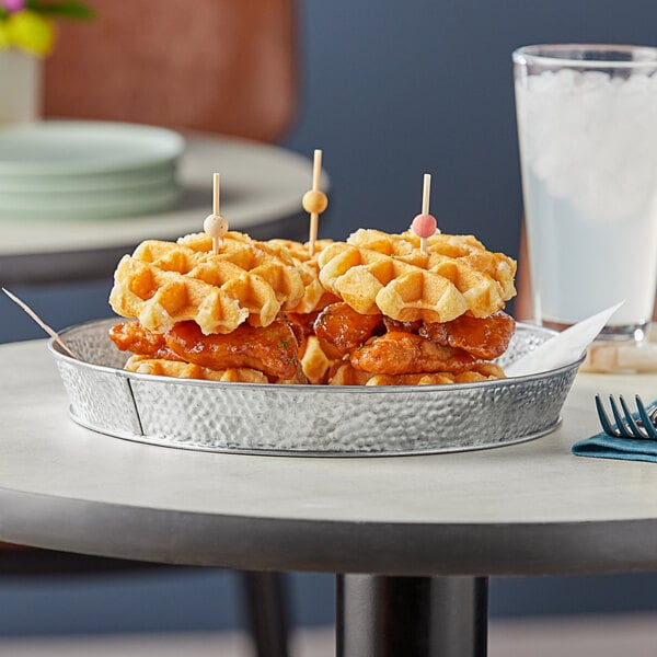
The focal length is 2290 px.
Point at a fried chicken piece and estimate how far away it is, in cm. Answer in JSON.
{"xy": [239, 348], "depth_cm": 112.5}
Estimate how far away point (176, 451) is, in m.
1.109
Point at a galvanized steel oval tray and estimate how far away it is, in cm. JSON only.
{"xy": [308, 406], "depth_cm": 108.8}
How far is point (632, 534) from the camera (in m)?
1.005
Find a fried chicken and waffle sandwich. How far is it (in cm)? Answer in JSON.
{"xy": [210, 309], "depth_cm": 111.2}
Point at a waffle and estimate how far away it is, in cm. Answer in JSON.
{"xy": [416, 275], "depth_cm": 113.2}
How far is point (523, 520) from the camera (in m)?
1.002
